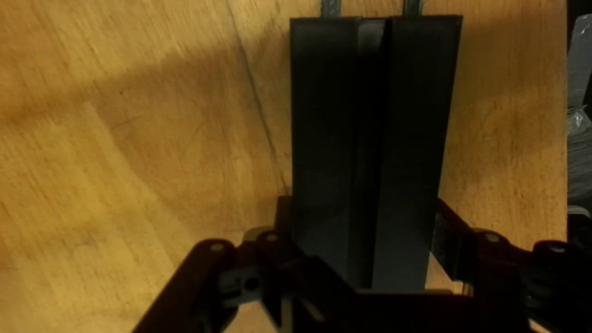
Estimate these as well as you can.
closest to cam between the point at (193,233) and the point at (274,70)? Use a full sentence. In the depth comparison of the point at (193,233) and the point at (274,70), the closer one is the point at (274,70).
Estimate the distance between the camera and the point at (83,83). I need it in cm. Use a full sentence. The distance between the lens and the point at (83,83) is 15.9 cm.
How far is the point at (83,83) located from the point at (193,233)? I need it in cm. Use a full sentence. Measured point to point, the point at (83,83) and the point at (193,233) are 9.2 cm apart.
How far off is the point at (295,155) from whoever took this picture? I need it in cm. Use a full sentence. The camera's distance to the point at (295,155) comes out to 15.0 cm.
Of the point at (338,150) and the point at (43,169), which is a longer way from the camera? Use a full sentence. Of the point at (338,150) and the point at (43,169), the one farther from the camera is the point at (43,169).
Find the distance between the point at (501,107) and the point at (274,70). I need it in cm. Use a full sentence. Between the point at (501,107) and the point at (274,70), the distance is 11.2 cm.
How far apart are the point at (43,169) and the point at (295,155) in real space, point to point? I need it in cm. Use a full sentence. A straight line from the point at (43,169) to the point at (295,155) would be 13.1 cm long.
